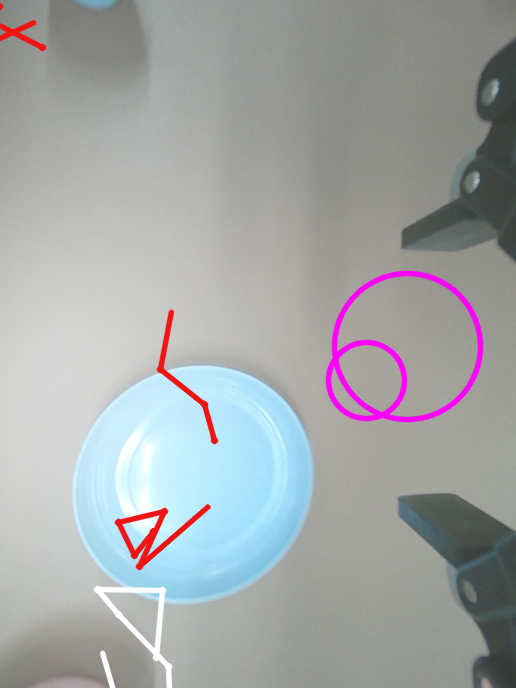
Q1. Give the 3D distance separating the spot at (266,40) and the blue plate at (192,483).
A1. It's about 40.4 centimetres.

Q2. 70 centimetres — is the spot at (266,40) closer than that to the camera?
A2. yes

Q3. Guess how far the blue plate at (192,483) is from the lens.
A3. 36.2 centimetres from the camera.

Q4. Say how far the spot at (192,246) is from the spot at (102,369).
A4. Estimated: 13.0 centimetres.

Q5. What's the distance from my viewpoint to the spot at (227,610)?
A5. 37.8 centimetres.

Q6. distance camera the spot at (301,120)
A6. Roughly 38.5 centimetres.

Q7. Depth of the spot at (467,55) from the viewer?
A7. The depth is 42.5 centimetres.

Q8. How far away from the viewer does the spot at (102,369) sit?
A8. Approximately 35.0 centimetres.

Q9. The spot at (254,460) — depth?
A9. I'd say 37.3 centimetres.

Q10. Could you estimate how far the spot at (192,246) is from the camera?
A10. It's 36.5 centimetres away.

